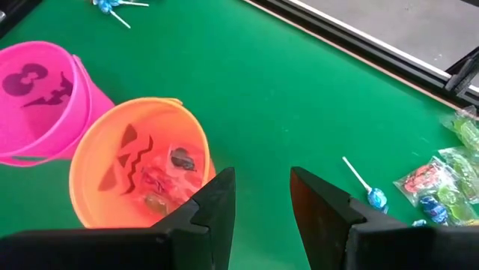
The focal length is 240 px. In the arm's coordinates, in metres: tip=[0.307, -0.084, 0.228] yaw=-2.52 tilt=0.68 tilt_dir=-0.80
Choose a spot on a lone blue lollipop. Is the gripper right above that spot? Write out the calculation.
Lone blue lollipop: pixel (371, 196)
Going straight down, the gripper lands at: (272, 201)
Gap right in the image: about 0.128 m
Gap up in the image: about 0.004 m
Image right, in the arm's axes = (cos(yaw), sin(yaw)) = (cos(-2.52), sin(-2.52)) = (-0.813, -0.582)
Image up, in the arm's axes = (-sin(yaw), cos(yaw)) = (0.582, -0.813)
Move = gap right * image right + gap up * image up = 0.128 * (-0.813, -0.582) + 0.004 * (0.582, -0.813) = (-0.102, -0.078) m
Target = tip + move = (0.307, -0.084) + (-0.102, -0.078) = (0.205, -0.162) m
Distance to move = sqrt((-0.102)^2 + (-0.078)^2) = 0.128 m
Lined up (within 0.02 m)? 0.128 >= 0.02, so no
